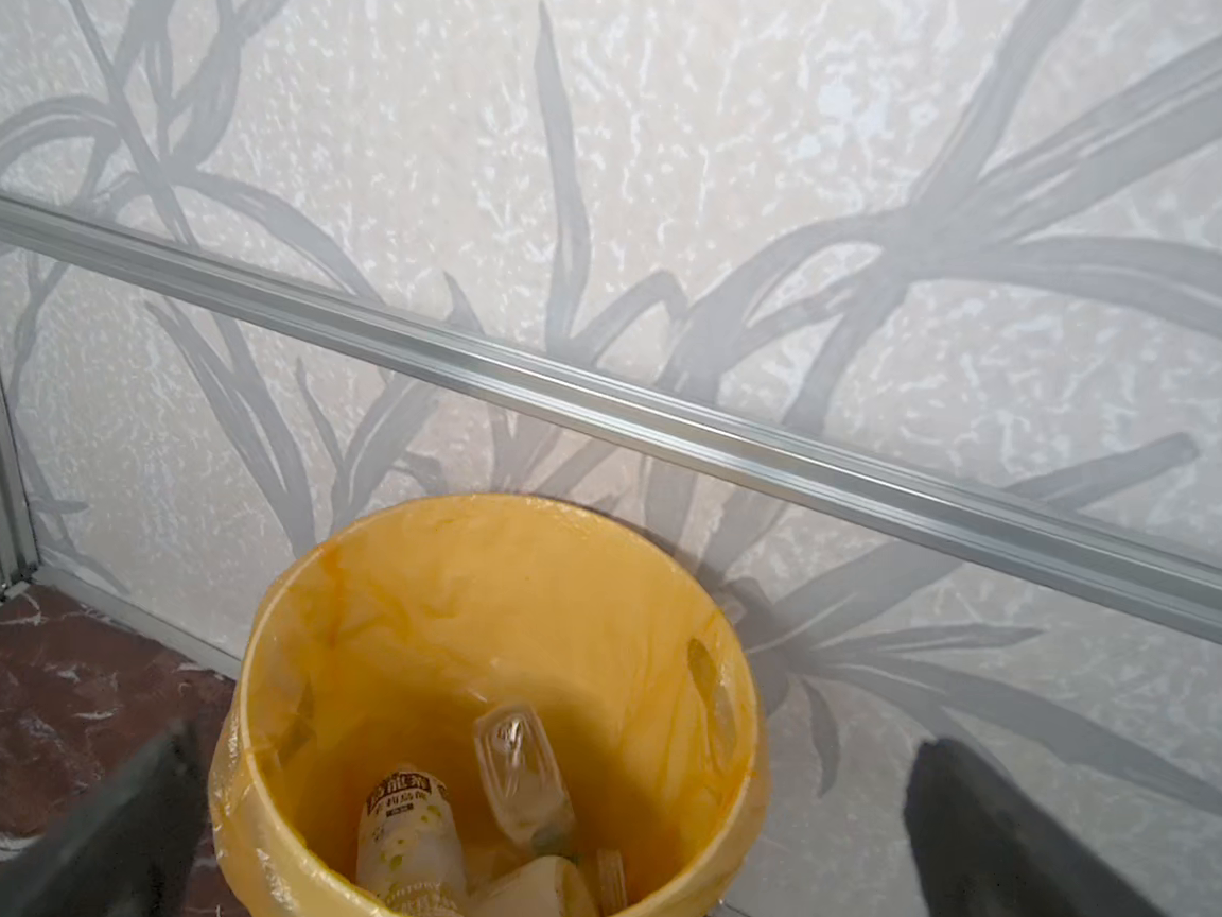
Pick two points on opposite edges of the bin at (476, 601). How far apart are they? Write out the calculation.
Actual span ≈ 25.4 cm
Edge pixels: (219, 743), (762, 743)
Span in the image = 762 − 219 = 543 px
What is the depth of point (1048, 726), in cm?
44.2
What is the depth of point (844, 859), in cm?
53.2
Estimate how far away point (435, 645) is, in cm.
51.7
